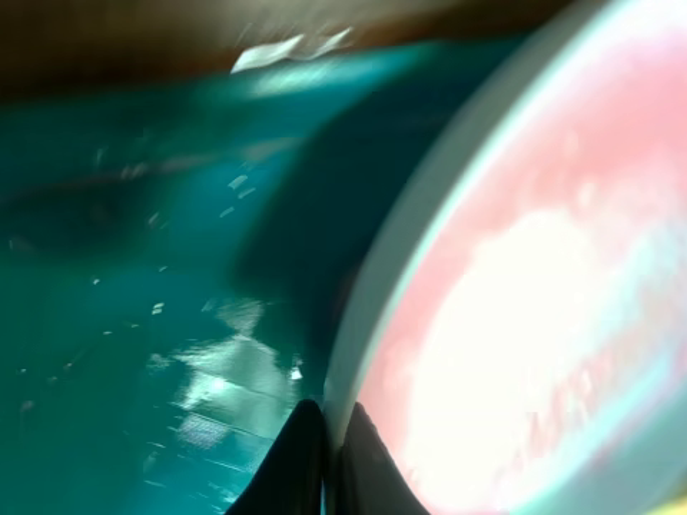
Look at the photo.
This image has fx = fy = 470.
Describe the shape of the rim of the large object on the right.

Smoothly curved, like an arc

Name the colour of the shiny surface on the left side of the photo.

The shiny surface is teal.

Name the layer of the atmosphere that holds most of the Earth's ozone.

Most of the Earth's ozone is in the stratosphere.

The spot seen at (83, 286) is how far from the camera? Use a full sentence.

The range from the camera to the spot seen at (83, 286) is 10.2 cm.

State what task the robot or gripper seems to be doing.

It seems to be gripping a dish-like object by its rim, perhaps to move it.

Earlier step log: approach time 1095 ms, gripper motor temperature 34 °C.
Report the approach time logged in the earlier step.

The approach time was 1095 ms.

